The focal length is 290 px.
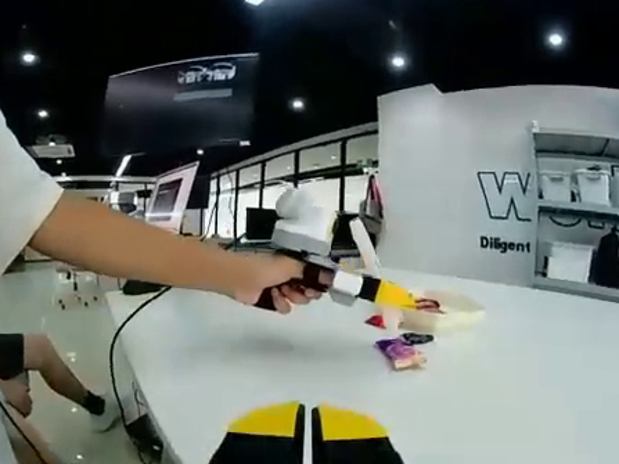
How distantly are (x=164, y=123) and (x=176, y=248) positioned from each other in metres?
0.737

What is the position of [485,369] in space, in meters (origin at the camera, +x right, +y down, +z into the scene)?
(0.208, 0.152, 0.268)

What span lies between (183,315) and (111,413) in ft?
3.899

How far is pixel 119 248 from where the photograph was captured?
262 millimetres

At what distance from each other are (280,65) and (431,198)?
2.147m

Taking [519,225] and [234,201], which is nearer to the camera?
[519,225]

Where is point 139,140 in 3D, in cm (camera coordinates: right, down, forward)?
(-56.5, -32.8, 83.1)

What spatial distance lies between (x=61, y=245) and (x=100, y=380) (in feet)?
5.348

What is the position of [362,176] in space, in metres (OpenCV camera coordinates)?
(0.696, -0.745, 3.798)

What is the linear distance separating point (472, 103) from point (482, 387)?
3003mm

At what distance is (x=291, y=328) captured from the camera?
42.0 cm

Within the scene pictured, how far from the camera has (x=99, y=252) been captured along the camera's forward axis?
9.83 inches

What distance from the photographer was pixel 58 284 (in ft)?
9.230

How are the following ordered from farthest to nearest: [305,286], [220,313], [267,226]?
1. [267,226]
2. [220,313]
3. [305,286]

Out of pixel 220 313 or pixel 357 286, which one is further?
pixel 220 313

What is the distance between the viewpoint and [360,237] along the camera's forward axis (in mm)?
346

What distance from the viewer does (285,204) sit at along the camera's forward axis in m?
0.336

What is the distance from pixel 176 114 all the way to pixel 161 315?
69.1 cm

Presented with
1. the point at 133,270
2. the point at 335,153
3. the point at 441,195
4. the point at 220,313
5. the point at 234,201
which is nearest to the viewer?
the point at 133,270

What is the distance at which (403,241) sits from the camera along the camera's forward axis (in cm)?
285.2

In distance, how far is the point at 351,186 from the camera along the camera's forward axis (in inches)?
153.99

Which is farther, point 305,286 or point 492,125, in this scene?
point 492,125

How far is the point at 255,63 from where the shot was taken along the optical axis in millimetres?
849
